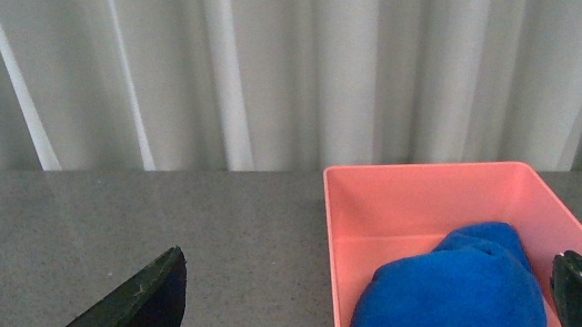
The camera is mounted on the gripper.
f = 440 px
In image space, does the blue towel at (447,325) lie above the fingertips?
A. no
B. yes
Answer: A. no
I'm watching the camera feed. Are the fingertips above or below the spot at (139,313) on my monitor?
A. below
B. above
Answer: B. above
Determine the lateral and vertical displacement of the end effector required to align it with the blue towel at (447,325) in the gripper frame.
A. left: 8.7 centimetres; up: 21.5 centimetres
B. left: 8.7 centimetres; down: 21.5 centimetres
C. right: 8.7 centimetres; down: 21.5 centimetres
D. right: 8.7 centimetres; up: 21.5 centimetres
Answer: C. right: 8.7 centimetres; down: 21.5 centimetres
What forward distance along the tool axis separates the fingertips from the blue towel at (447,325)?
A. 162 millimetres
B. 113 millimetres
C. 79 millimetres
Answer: A. 162 millimetres
